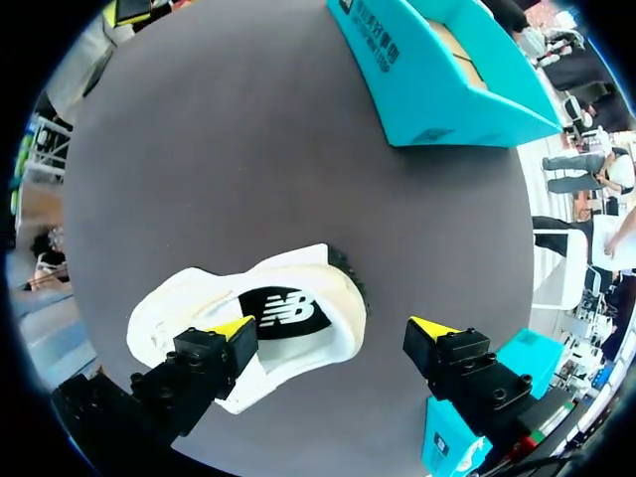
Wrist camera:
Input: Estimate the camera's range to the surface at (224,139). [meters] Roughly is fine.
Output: 0.20 m.
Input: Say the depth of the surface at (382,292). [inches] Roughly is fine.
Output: 9 in.
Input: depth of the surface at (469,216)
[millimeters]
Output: 256 mm.
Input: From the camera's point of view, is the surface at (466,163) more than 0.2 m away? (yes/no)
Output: Yes.
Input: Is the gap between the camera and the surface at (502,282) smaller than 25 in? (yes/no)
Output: Yes.
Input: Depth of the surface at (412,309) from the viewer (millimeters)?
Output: 249 mm.
